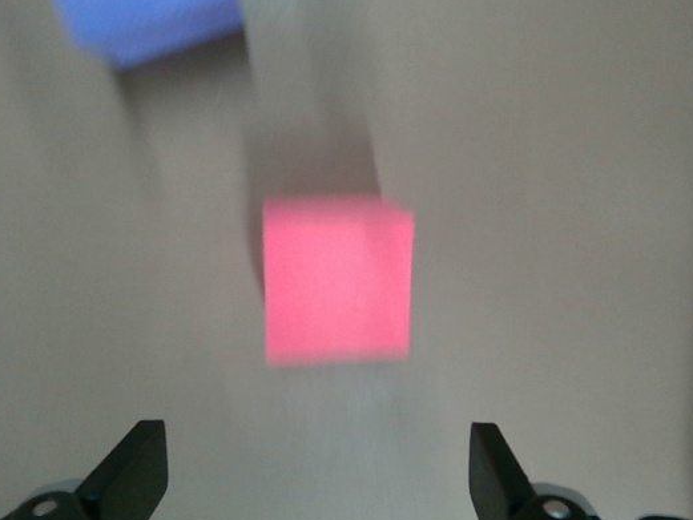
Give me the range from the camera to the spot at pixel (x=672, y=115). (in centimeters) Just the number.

27.9

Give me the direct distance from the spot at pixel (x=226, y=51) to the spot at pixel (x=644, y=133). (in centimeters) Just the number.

22.5

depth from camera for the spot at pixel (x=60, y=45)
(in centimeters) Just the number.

23.1

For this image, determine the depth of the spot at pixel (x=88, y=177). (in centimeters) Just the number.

24.7

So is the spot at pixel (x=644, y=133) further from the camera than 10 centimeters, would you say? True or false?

true

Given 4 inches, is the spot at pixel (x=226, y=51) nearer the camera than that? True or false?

false

